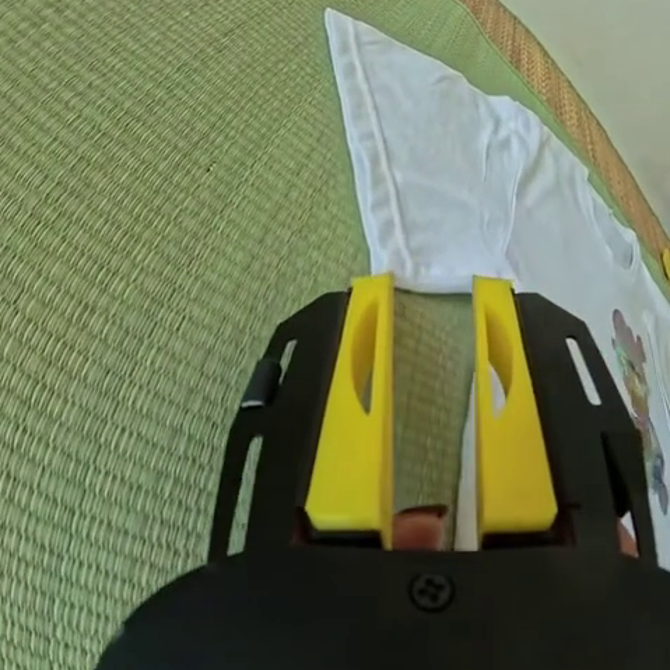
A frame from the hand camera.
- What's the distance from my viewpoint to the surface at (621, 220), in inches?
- 21.2 in
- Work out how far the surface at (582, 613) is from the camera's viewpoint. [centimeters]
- 4.1 cm
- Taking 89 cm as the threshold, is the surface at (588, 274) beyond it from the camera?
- No
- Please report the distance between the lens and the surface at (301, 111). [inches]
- 8.2 in
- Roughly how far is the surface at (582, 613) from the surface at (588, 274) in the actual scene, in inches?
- 16.5 in
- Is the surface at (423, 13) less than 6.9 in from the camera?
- No
